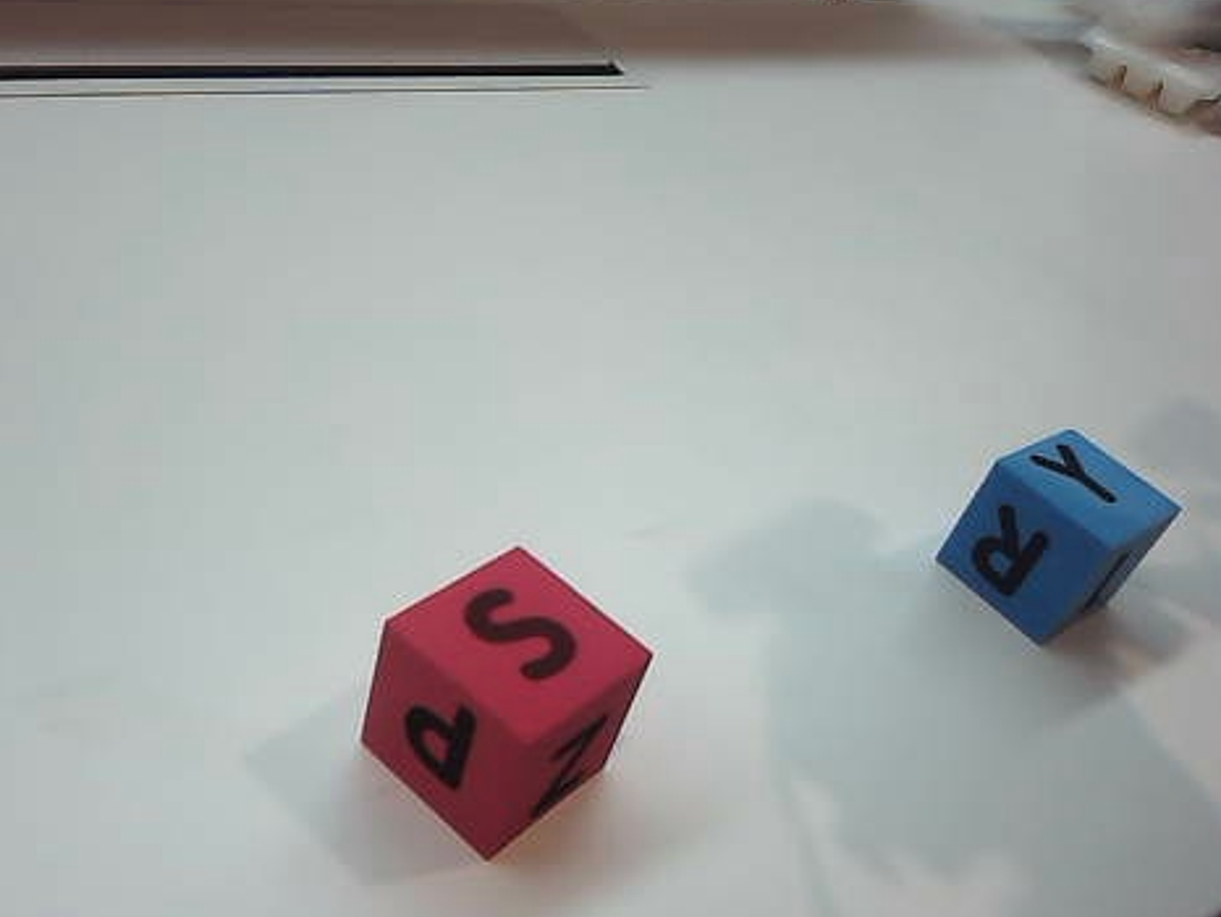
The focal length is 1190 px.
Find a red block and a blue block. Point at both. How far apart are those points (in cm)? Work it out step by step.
Red block: at (507, 698), depth ≈ 30.0 cm
Blue block: at (1057, 533), depth ≈ 42.6 cm
Offset across the image ≈ 19.6 cm
Depth offset = 42.6 - 30.0 = 12.6 cm
Total distance = √(offset across the image² + depth offset²) = √(19.6² + 12.6²) = 23.3 cm
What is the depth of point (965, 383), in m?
0.583
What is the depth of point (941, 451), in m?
0.532
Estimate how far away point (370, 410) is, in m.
0.458
